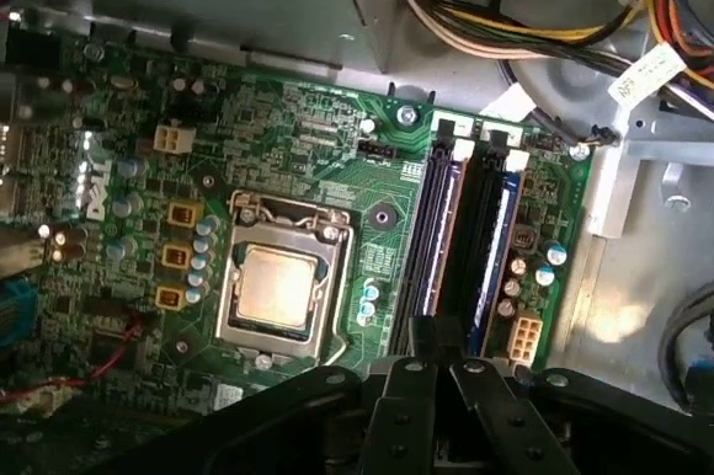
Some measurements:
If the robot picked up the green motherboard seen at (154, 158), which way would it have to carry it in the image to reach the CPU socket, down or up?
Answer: down
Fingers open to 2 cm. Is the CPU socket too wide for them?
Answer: yep
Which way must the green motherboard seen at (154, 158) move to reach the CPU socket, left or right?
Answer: right
